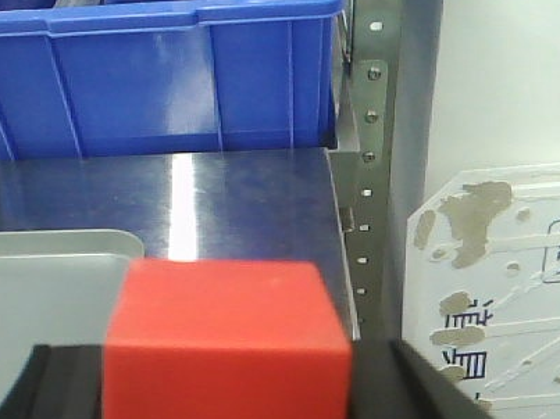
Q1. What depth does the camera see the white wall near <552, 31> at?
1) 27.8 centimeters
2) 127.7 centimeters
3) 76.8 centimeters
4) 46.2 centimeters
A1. 3

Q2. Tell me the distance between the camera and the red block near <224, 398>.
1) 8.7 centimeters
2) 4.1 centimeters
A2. 1

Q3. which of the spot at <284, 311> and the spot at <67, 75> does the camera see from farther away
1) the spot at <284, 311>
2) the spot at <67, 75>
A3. 2

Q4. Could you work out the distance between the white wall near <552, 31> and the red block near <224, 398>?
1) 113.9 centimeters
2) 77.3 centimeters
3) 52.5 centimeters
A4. 2

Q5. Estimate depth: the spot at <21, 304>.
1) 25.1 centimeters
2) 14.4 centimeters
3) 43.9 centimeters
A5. 3

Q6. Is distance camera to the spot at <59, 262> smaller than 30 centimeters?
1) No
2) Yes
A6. 1

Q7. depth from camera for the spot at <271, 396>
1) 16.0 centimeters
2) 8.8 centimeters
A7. 2

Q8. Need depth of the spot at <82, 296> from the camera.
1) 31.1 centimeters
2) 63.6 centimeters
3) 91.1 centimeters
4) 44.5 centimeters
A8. 4

